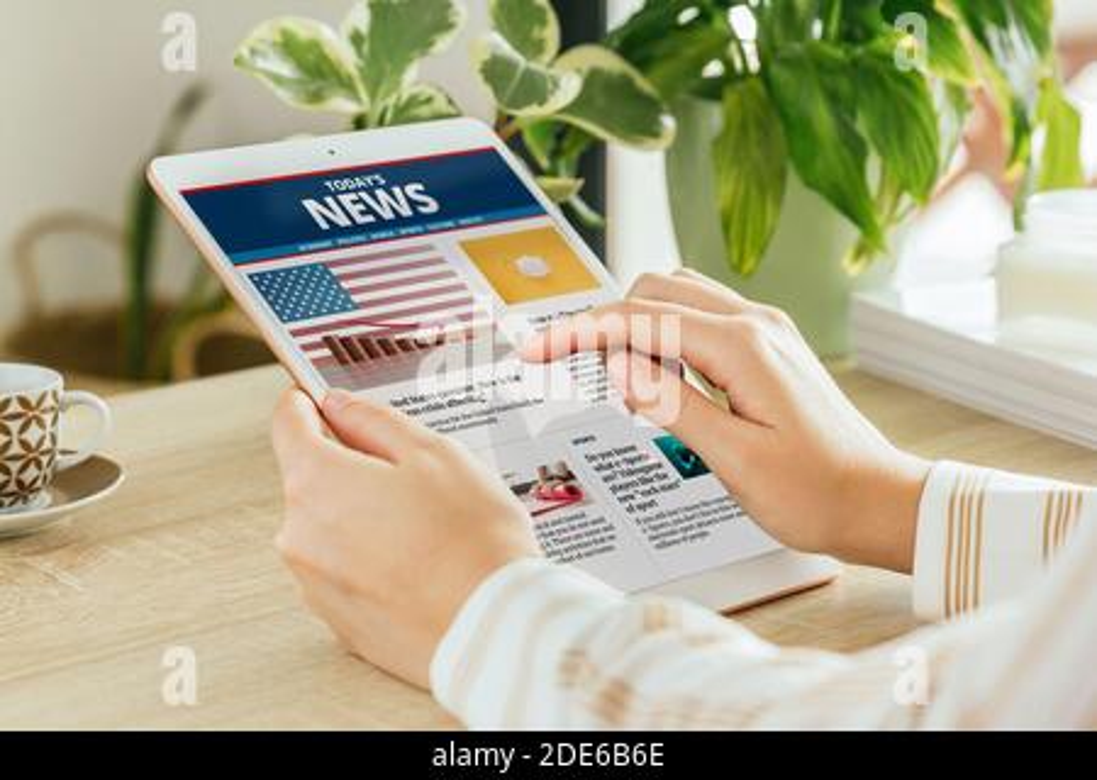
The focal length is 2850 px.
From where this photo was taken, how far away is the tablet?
Close to 1135 millimetres.
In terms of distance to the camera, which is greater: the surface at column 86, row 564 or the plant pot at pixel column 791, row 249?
Probably the plant pot at pixel column 791, row 249.
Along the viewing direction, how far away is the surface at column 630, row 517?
1098 millimetres.
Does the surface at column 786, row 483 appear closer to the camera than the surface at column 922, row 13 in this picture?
Yes
